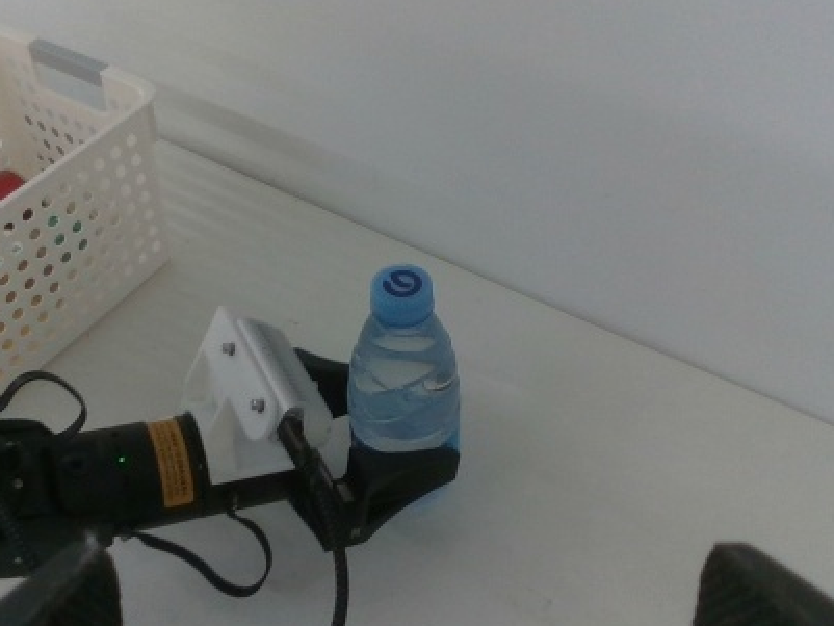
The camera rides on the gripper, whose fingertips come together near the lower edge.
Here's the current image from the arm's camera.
(1) Fingertips: closer than 50 cm to the bottle @ (x=404, y=360)? Reply YES or NO.
Solution: YES.
